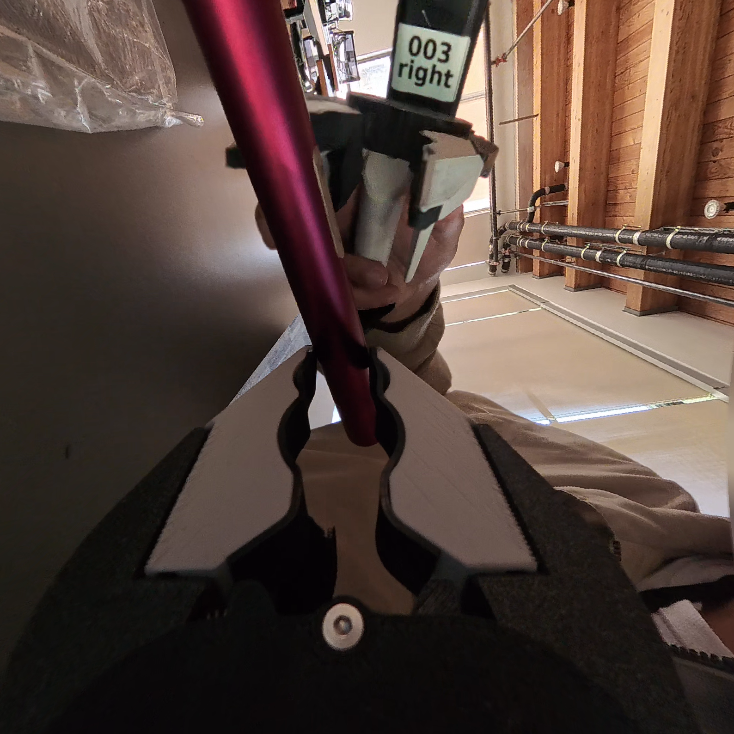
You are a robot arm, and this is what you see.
distance from camera to the spot at pixel (690, 109)? 302.3 centimetres.
Depth of the spot at pixel (26, 527) from the viewer? 9.5 centimetres.
what depth is the spot at pixel (347, 211) at 23.7 centimetres.
Depth to the spot at pixel (659, 227), please. 331.9 centimetres.
How big is the depth gap between the spot at pixel (383, 22) and the spot at pixel (167, 351)? 475.6 centimetres.
Could you estimate how far the spot at pixel (392, 333) is from the camera? 31.7 centimetres.
dist the spot at pixel (659, 227) to the spot at pixel (167, 351)? 419.3 centimetres.
How far is the spot at pixel (383, 22) to the spot at pixel (26, 527)? 651.4 centimetres.
